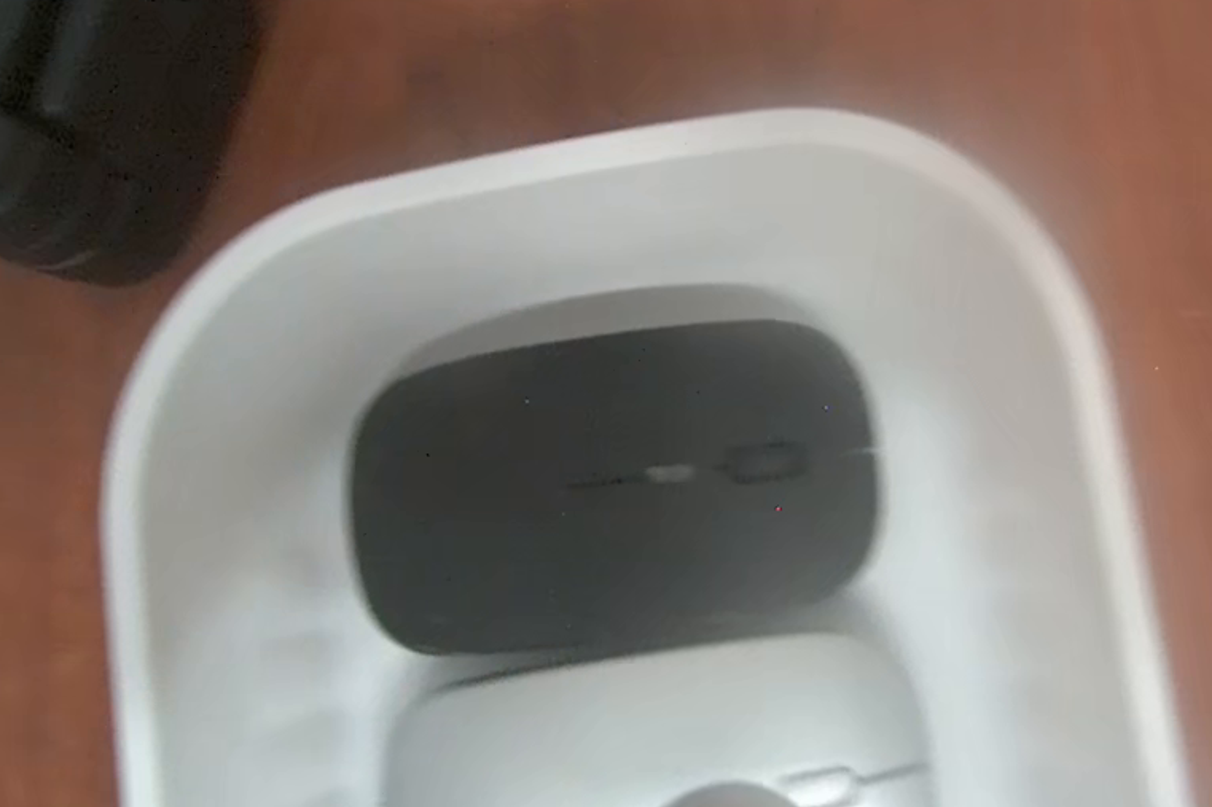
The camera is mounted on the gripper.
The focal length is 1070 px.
Measure the black mouse @ (620,487) for me, longest side. Reply in plain English. Physically, the black mouse @ (620,487) is about 10.8 cm in length.
What's the camera's distance to the white mouse @ (534,766)? Reply in plain English. The white mouse @ (534,766) lies at roughly 20.7 cm from the camera.
what's the real distance the black mouse @ (620,487) to the white mouse @ (534,766)
Reply in plain English. Measured in 3D, the distance from the black mouse @ (620,487) to the white mouse @ (534,766) is 5.2 cm.
